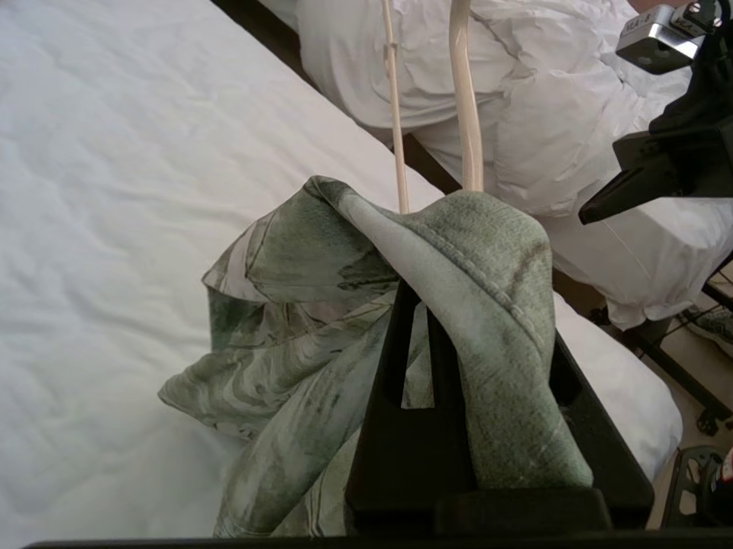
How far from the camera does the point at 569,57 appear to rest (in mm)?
1059

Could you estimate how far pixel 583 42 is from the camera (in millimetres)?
1063

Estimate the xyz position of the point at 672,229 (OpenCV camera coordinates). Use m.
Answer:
(0.655, -0.096, 1.008)

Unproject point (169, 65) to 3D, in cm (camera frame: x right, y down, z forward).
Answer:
(-27.7, -29.7, 73.9)

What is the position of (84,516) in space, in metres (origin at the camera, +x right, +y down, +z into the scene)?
(-0.200, 0.173, 0.372)

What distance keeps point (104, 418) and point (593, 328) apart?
0.580 meters

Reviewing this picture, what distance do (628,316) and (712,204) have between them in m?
0.324

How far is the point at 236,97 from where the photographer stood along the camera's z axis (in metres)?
0.735

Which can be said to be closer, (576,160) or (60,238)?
(60,238)

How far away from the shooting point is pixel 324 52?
3.772 feet

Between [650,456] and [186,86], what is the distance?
778mm

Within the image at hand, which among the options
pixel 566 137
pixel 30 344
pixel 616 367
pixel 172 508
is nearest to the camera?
pixel 172 508

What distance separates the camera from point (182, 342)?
0.481 m

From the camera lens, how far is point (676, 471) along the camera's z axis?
0.558m

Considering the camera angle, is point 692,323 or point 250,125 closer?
point 250,125

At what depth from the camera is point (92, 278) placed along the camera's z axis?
0.502 m

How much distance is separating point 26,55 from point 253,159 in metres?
0.313

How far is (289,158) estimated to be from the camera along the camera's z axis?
68.0 centimetres

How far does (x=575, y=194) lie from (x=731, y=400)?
99.9cm

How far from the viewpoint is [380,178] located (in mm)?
707

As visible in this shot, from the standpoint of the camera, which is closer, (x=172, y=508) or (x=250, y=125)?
(x=172, y=508)

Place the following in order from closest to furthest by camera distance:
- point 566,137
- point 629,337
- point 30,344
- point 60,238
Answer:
1. point 30,344
2. point 60,238
3. point 566,137
4. point 629,337

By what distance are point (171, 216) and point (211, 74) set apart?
0.296m
